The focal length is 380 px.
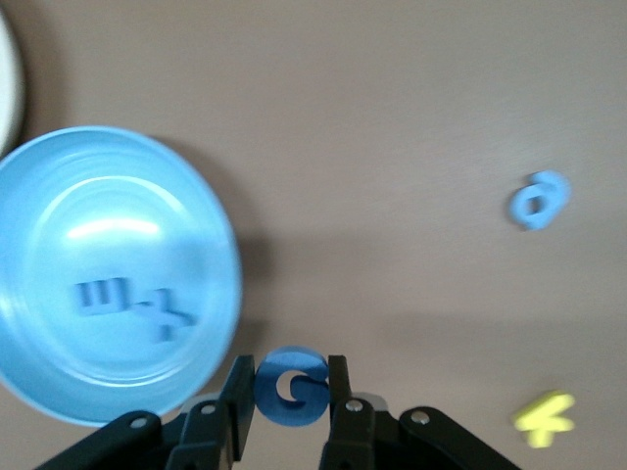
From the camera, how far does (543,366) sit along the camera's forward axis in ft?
0.796

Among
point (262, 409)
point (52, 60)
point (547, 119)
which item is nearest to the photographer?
point (262, 409)

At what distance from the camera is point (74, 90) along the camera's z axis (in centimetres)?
26.6

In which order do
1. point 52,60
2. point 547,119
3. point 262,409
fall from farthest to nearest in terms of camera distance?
point 52,60 > point 547,119 > point 262,409

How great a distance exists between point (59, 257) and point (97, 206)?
4.8cm

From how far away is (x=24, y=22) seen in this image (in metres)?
0.267

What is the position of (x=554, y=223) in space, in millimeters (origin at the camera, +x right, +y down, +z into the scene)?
(150, -8, 237)

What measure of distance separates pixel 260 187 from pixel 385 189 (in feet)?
0.273

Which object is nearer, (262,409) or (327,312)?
(262,409)

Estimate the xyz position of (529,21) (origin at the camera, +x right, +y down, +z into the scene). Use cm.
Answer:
(13.2, -13.3, 23.1)

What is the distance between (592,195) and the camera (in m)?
0.233

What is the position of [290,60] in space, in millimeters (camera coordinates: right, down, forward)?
(-17, -116, 248)

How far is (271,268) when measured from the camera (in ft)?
0.846

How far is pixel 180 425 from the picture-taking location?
0.115m

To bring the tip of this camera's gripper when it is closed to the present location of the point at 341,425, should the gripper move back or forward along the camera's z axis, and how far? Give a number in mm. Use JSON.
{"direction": "back", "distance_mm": 58}

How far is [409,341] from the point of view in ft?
0.823

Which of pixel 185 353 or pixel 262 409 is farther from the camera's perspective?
pixel 185 353

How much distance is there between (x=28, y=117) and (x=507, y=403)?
1.271ft

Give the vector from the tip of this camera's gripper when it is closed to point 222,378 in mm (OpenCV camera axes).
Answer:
(-55, 41, 103)

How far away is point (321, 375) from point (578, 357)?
0.619 feet

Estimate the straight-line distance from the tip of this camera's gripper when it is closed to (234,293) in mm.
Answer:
94

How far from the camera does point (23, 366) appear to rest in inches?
10.63

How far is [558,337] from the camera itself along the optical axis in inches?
9.47

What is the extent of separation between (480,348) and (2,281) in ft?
1.109

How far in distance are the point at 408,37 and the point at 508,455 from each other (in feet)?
0.920

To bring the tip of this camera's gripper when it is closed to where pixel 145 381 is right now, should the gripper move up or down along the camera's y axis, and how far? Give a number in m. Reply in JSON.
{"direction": "down", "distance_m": 0.041}
